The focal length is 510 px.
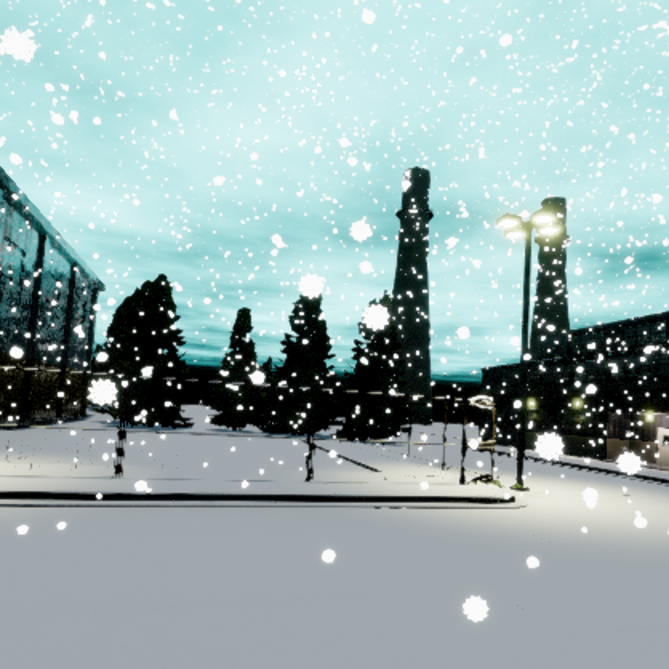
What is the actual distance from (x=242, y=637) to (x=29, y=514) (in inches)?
304

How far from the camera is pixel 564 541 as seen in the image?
1070cm

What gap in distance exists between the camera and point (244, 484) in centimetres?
892

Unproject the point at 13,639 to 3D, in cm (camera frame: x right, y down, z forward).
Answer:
(-334, 322, 531)

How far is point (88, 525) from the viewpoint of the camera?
1025cm

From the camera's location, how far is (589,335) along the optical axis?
4249cm

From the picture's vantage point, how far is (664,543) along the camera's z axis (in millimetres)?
10980

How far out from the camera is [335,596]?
271 inches

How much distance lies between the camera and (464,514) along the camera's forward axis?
522 inches

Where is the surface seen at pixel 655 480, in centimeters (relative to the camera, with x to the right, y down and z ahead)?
(1563, 720, 2353)

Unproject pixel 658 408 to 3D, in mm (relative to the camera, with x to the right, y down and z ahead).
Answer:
(20669, 4865, 31160)

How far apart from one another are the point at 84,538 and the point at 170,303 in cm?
4654

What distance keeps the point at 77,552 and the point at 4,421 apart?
3571cm

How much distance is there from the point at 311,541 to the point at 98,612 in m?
4.46

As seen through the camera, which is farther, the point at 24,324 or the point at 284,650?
the point at 24,324

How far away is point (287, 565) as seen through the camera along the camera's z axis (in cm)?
817

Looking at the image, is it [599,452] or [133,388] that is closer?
[599,452]

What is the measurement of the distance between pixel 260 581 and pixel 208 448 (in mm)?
21141

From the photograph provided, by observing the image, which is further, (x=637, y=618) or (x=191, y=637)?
(x=637, y=618)

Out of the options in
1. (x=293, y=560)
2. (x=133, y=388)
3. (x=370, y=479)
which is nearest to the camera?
(x=293, y=560)

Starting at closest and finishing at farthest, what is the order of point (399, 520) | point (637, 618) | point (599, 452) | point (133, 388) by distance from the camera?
point (637, 618) < point (399, 520) < point (599, 452) < point (133, 388)

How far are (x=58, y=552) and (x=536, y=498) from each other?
46.9ft

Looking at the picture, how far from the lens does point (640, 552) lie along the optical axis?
1003 cm
